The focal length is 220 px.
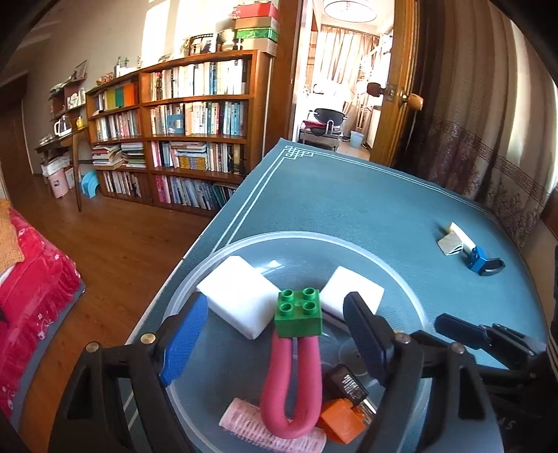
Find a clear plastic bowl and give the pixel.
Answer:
(296,238)

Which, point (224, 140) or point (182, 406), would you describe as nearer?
point (182, 406)

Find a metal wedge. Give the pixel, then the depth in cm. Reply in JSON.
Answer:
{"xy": [453, 240], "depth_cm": 25.6}

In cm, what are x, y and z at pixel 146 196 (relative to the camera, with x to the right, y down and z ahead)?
(-102.9, -33.4, 148.0)

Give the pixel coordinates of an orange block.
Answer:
(342, 418)

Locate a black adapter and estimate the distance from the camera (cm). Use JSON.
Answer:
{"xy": [349, 383], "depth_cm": 12.1}

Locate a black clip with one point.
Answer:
(493, 268)

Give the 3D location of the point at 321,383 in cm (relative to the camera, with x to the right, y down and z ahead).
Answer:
(2.9, 9.0, 10.9)

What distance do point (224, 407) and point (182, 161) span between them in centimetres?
142.9

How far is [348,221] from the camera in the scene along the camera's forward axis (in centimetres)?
29.8

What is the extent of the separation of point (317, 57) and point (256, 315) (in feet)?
14.43

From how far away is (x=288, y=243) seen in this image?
0.695 feet

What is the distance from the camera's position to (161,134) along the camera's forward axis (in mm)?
1147

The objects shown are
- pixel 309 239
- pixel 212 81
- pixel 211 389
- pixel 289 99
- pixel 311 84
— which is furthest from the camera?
pixel 311 84

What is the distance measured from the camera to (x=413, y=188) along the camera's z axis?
0.42 meters

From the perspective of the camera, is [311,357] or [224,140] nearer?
[311,357]

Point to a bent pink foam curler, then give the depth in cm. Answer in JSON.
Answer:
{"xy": [309, 383], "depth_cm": 10.7}

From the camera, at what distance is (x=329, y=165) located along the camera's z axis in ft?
1.45

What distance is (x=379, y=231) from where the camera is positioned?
0.943 feet

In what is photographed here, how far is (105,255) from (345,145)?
371.2 centimetres

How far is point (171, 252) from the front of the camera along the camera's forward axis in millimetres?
1142

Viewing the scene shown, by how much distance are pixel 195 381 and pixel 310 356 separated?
88 millimetres

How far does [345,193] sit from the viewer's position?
1.173ft
